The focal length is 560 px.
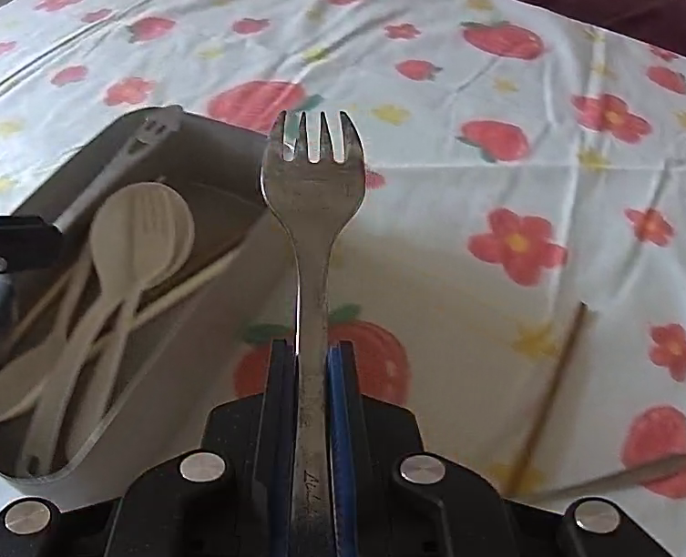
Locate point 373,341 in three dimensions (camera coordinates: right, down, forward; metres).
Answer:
(0.015, 0.031, 0.272)

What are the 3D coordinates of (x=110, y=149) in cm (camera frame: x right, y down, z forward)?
(-13.5, -7.3, 30.0)

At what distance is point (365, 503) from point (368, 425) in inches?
0.80

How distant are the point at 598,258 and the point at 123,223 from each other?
27.0 centimetres

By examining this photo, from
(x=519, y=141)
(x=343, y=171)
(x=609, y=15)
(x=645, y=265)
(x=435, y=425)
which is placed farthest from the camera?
(x=609, y=15)

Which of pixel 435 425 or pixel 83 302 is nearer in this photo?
pixel 435 425

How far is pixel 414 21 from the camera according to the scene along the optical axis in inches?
19.55

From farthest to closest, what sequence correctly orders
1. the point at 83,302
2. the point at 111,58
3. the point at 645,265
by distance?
the point at 111,58
the point at 645,265
the point at 83,302

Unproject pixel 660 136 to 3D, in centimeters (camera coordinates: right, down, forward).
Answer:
(25.7, -10.7, 38.9)

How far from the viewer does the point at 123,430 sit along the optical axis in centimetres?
19.3

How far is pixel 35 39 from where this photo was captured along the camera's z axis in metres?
0.491

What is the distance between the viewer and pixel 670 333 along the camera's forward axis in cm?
27.3

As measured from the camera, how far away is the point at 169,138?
315 mm

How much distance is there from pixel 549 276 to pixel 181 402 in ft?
0.668

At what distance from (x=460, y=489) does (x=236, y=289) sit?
18.2 cm

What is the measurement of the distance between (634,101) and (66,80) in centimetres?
49.9

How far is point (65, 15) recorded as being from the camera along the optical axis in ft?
1.733

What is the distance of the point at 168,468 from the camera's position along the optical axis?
0.081 metres

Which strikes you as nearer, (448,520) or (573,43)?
(448,520)

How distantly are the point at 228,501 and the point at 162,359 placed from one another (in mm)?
135

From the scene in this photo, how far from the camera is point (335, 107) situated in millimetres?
399

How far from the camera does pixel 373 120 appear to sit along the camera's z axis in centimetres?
38.8

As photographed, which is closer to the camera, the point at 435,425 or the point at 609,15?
the point at 435,425
